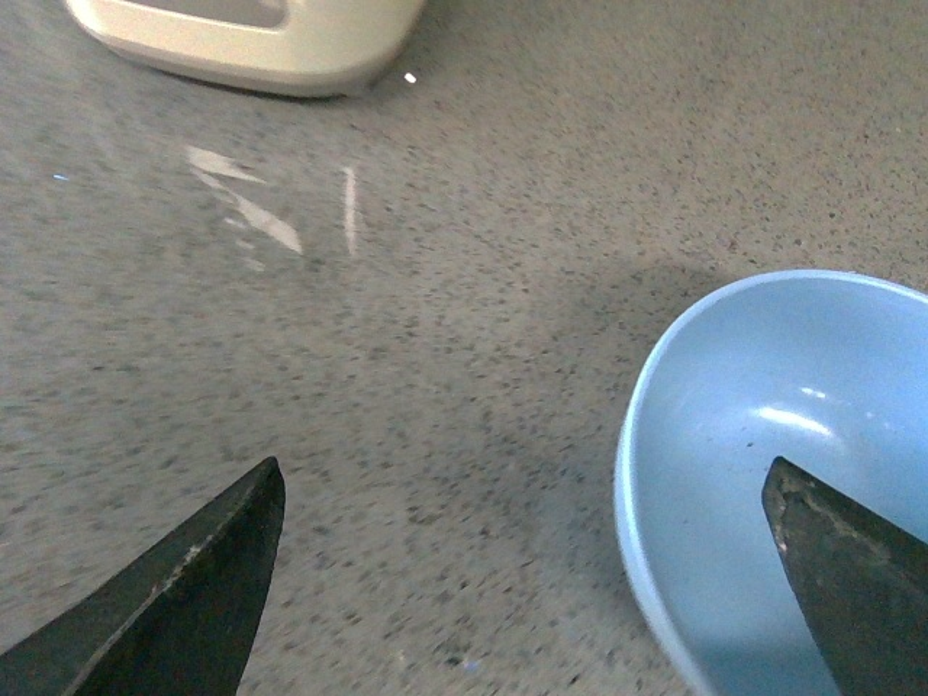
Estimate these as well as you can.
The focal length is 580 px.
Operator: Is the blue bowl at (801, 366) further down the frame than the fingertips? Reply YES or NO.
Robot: NO
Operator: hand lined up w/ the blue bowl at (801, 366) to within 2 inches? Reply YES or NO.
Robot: NO
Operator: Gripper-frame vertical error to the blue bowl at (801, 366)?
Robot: down: 1.0 inches
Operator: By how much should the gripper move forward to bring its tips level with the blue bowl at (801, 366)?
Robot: 3.1 inches
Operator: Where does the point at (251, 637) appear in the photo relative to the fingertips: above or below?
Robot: below
